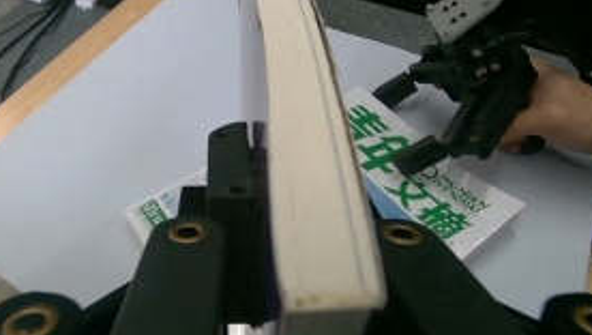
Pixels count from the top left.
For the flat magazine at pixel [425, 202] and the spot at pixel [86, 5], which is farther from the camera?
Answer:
It would be the spot at pixel [86, 5].
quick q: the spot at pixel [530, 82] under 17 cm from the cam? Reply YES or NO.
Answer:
NO
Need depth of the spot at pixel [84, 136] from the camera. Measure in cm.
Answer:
About 42.9 cm from the camera.
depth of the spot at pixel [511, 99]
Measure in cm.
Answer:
About 37.6 cm.
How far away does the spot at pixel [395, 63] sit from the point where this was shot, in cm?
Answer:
Approximately 52.5 cm.
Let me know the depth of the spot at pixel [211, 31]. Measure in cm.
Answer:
Close to 54.0 cm.
